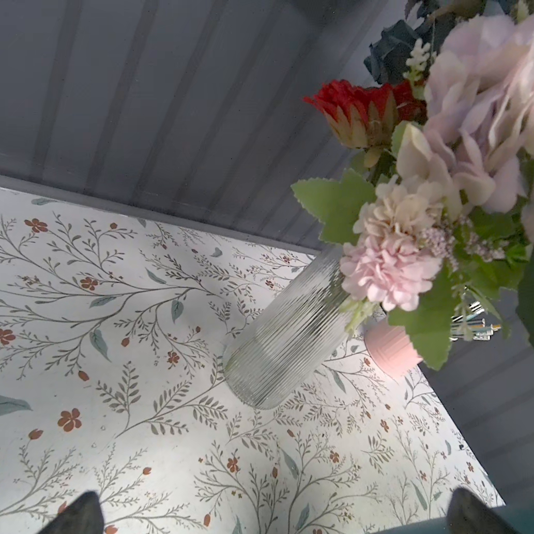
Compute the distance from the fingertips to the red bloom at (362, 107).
212 mm

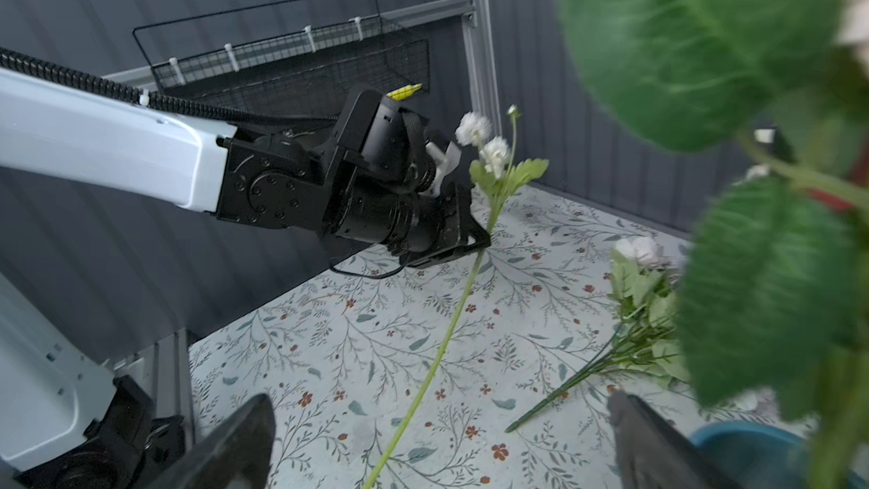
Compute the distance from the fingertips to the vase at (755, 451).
144 mm

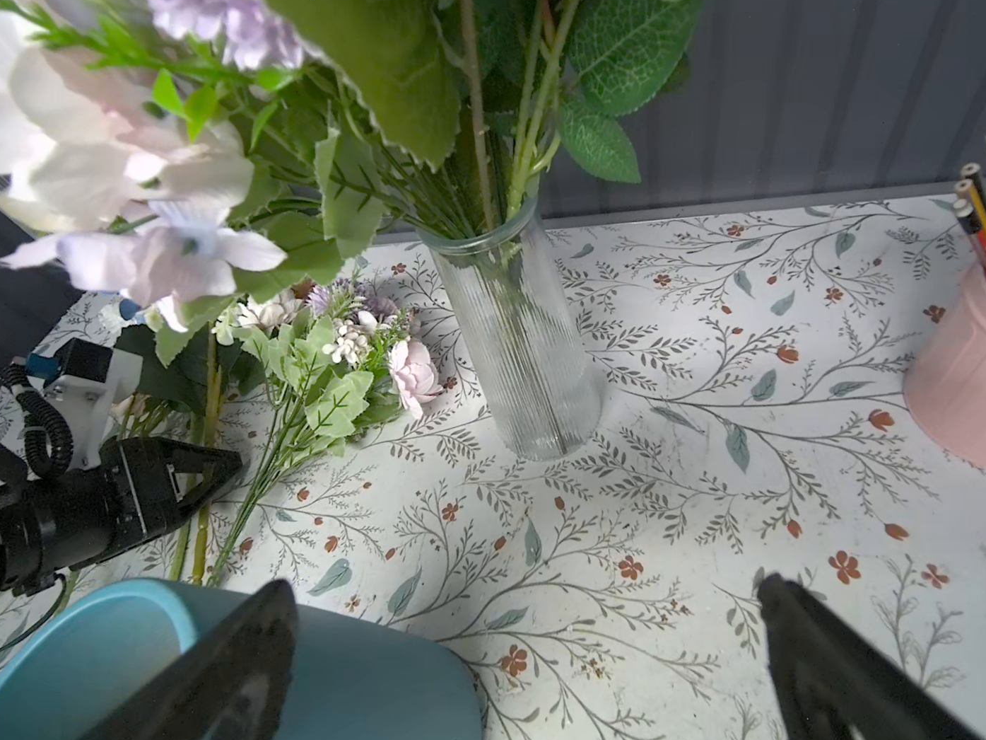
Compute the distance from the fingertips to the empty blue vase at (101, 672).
159 mm

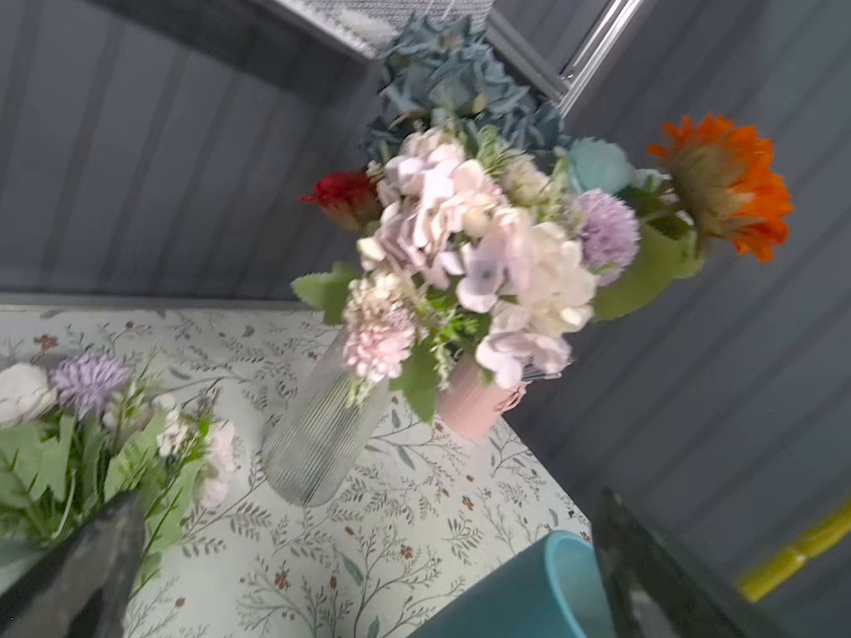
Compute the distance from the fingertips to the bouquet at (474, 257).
167 mm

